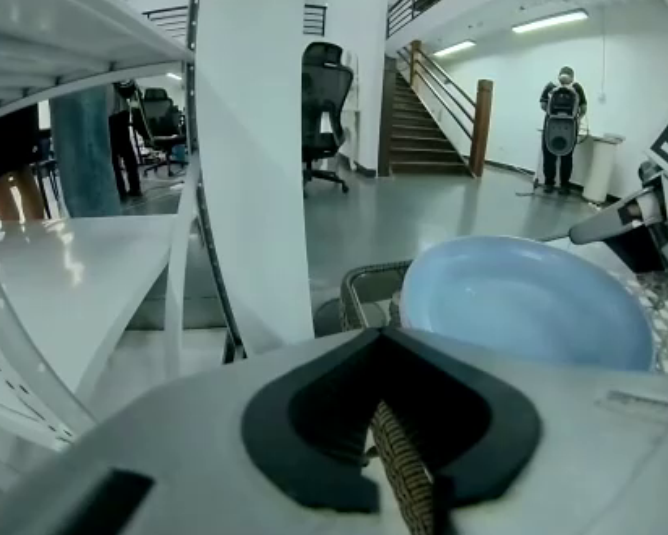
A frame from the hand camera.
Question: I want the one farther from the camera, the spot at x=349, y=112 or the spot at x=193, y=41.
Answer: That's the spot at x=349, y=112.

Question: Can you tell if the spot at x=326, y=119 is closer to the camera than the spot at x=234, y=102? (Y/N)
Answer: N

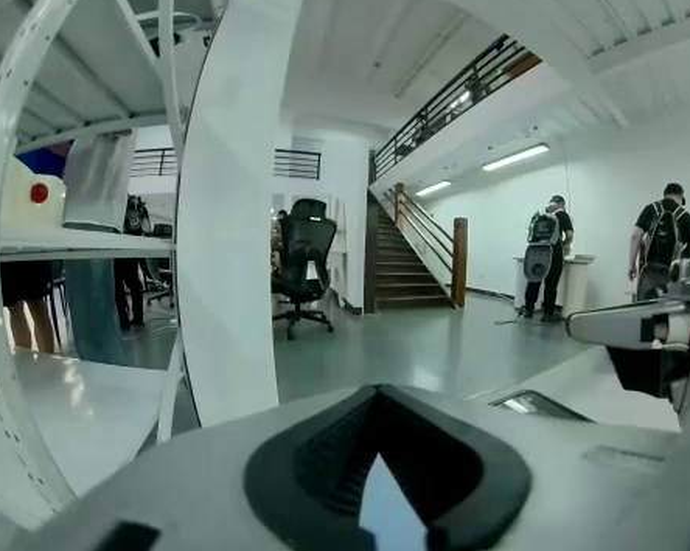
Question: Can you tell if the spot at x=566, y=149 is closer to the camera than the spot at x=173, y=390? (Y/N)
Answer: N

